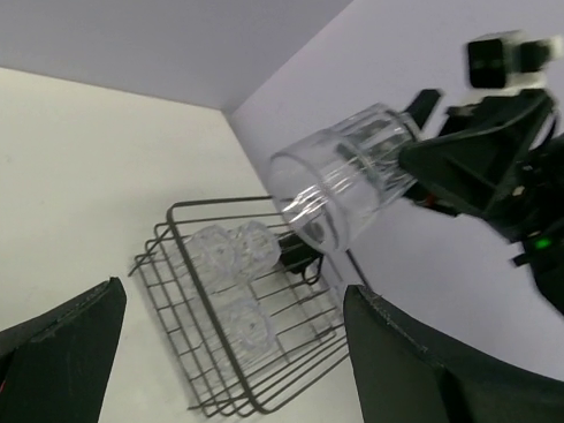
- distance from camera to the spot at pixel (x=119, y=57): 27 in
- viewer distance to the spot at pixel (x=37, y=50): 23 in
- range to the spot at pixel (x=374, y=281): 35 in
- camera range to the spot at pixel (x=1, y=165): 19 in
